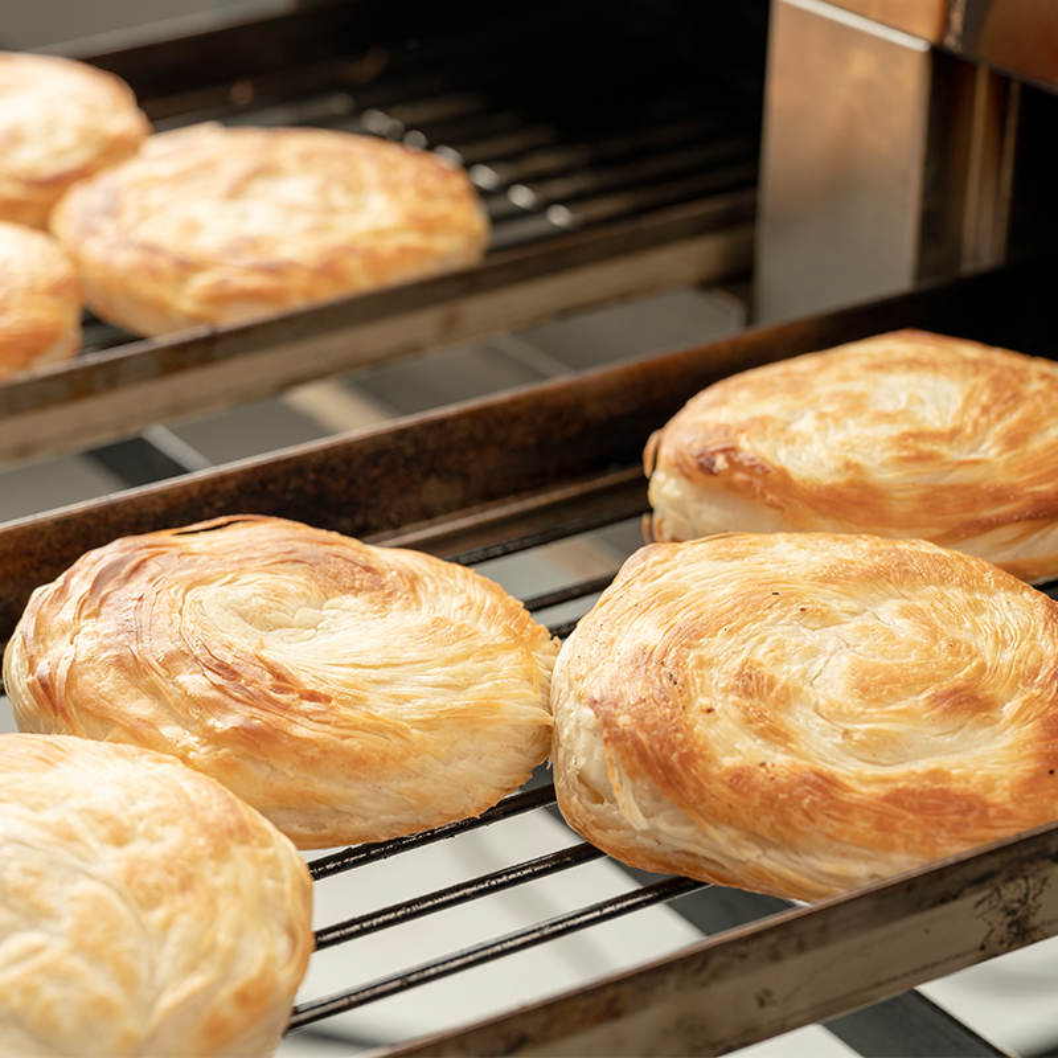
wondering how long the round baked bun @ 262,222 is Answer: ~11.5cm
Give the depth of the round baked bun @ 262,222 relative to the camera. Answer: ~65.9cm
